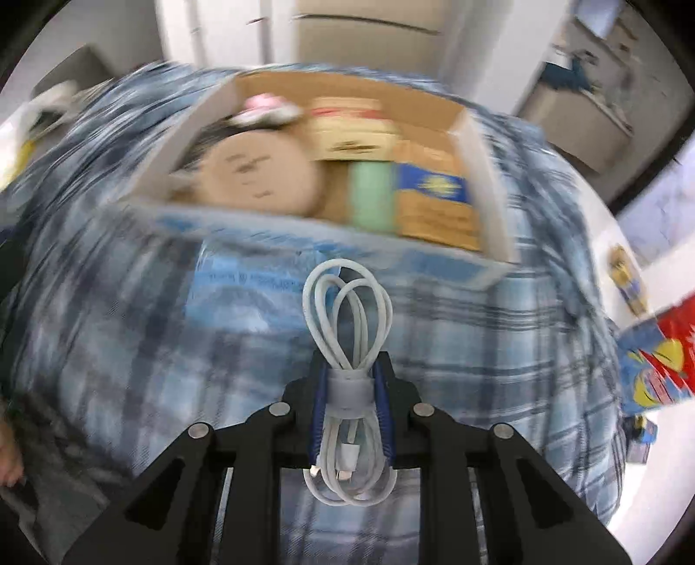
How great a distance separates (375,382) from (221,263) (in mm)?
104

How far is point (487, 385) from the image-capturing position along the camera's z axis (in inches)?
5.62

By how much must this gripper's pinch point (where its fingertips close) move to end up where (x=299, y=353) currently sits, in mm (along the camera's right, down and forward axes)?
(-26, -2, 10)

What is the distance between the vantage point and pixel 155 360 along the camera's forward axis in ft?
0.410

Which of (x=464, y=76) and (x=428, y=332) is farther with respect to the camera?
(x=464, y=76)

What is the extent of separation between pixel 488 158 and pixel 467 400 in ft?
0.572

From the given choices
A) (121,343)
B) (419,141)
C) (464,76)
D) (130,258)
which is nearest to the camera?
(121,343)

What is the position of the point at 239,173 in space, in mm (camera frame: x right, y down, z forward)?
(-66, -73, 145)

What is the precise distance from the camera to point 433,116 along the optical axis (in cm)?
21.6

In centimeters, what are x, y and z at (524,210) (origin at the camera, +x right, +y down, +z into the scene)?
(15.9, -7.1, 19.2)

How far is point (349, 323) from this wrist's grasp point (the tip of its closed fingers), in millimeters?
27

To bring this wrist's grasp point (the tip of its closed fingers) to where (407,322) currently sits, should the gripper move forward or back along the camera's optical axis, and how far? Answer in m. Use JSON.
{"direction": "forward", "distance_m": 0.024}

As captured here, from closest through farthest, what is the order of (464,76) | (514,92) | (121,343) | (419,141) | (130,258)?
(121,343) < (130,258) < (419,141) < (514,92) < (464,76)

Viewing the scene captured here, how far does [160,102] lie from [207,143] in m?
0.156

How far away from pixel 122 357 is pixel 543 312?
297 millimetres

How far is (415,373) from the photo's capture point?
0.142 metres

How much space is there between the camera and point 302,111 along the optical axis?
217 mm

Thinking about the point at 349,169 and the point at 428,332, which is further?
the point at 349,169

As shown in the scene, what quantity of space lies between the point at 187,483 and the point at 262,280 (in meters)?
0.114

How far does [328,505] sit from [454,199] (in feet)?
0.655

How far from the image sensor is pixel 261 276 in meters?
0.143

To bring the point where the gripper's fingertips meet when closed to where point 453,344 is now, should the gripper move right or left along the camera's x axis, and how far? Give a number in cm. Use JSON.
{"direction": "right", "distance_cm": 6.4}

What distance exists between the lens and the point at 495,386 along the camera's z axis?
143mm

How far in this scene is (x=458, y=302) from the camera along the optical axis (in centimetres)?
16.2

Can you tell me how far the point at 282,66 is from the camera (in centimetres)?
25.5

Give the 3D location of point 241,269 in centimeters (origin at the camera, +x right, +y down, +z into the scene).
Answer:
(-5.8, -1.1, 14.0)

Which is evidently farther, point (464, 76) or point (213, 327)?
point (464, 76)
